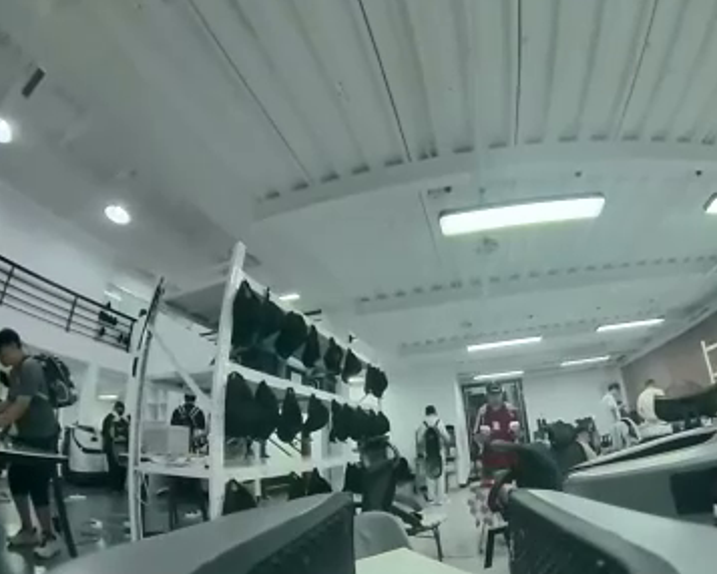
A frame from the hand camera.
Input: Given point 623,271 and point 372,93, return the one closer to the camera.
Output: point 372,93
Input: Give me the depth of point 483,233. (in feet) No need to be exact. Digits only.
Output: 9
Input: Find the depth of point 364,213. (in feet) No need to be exact. Digits only.
Output: 9
Input: how far between point 372,93 and point 364,213
(in feet) No need to be exact. Digits only.
Output: 4
Input: How far would I have to move to get from point 308,480 to point 585,271 in a straight line, in feet? No need to be exact. Digits only.
Output: 13
Input: Point 284,211 or point 308,480: which one is nearer the camera?
Output: point 308,480
Input: Give me the depth of point 585,271. (in feet) No need to be exact. Digits only.
Output: 11
